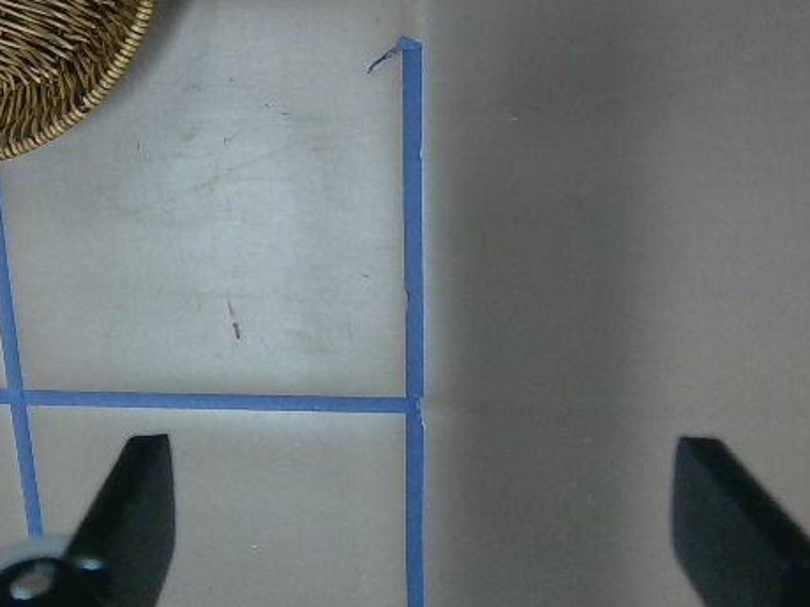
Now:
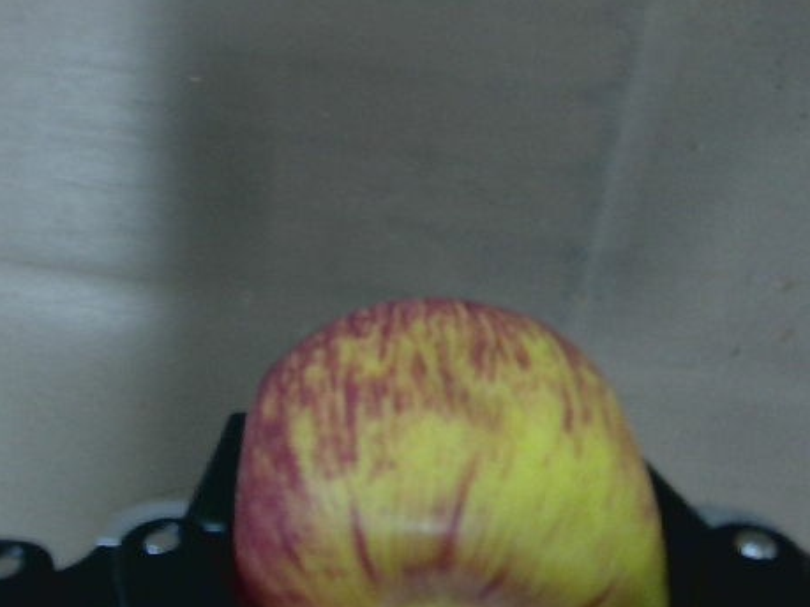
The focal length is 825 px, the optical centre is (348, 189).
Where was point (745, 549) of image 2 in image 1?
on the gripper
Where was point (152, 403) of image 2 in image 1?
[603, 26]
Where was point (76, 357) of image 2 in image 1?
[553, 2]
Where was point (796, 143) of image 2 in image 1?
out of view
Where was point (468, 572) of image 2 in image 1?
out of view
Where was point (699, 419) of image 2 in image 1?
out of view
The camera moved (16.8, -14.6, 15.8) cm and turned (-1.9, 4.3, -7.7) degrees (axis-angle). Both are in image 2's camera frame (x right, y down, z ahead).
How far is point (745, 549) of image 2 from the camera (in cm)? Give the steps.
Same point in image 1: it moves with the camera, so can't triangulate
Depth ~ 10.3 cm
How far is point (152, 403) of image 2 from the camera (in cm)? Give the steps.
Same point in image 1: (603, 26)
Lens distortion: small
Without the rotation = (603, 26) rotated by (1.9, -4.3, 7.7) degrees = (559, 32)
Parallax in x = 559 - 152 = 407 px
Pixels from centre = 559 - 348 = 211 px
Depth = (focal length * move right - pixels from centre * move ahead) / parallax = (825 * 16.8 - 211 * 15.8) / 407 = (13860 - 3333.8) / 407 = 10526.2 / 407 = 25.9 cm
